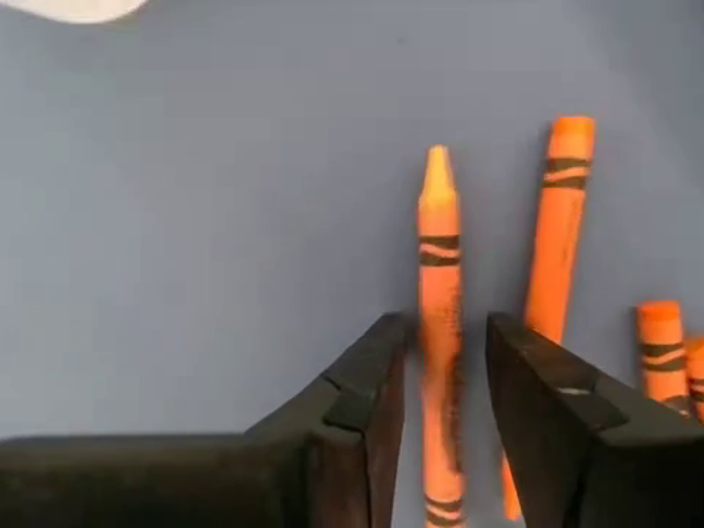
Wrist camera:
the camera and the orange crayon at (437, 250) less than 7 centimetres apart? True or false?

false

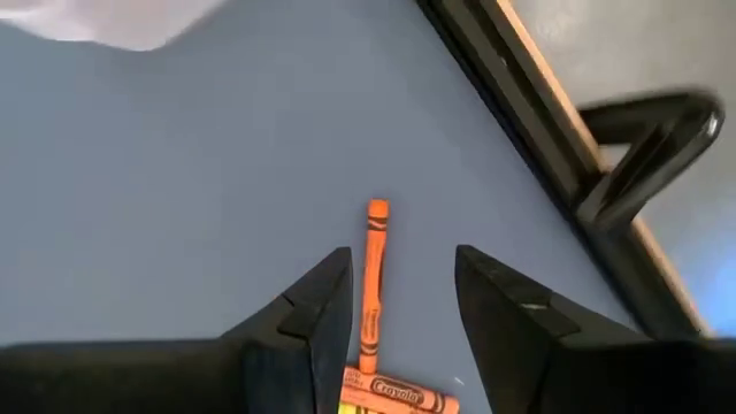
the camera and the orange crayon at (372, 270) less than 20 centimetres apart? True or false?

true

